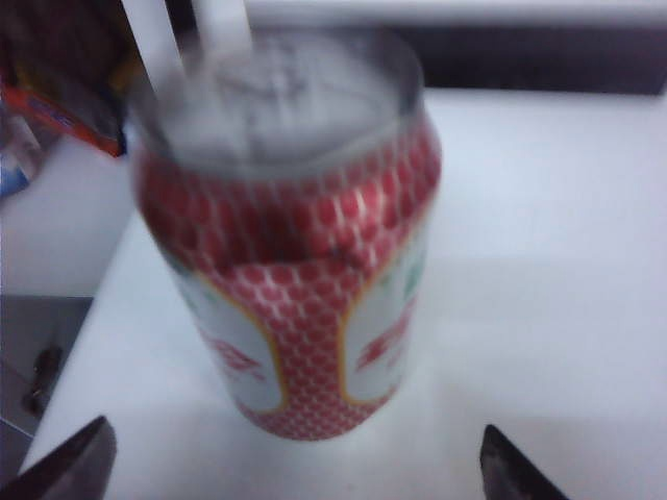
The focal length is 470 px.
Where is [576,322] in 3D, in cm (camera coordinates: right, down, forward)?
(9.4, 2.9, 18.8)

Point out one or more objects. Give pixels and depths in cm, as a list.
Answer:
- table (551, 272): 20.4 cm

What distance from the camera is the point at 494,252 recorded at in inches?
8.28

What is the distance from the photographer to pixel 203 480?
0.150 metres

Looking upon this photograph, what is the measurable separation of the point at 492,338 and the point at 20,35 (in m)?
0.310

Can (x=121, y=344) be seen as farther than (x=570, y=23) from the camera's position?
No

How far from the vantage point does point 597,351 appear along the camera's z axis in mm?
180

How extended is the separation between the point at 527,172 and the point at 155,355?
0.195 metres

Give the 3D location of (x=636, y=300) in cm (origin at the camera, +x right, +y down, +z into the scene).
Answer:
(12.1, 2.1, 19.5)

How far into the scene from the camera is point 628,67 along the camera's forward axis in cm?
27.8

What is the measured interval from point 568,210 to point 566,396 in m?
0.096

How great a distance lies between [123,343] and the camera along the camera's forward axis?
7.12 inches

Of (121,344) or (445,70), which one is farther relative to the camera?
(445,70)

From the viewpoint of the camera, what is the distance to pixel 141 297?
0.194 metres

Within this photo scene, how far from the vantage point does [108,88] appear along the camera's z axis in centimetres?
30.5

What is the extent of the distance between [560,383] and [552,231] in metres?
0.076

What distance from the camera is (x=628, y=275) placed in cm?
20.3

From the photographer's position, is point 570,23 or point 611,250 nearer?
point 611,250
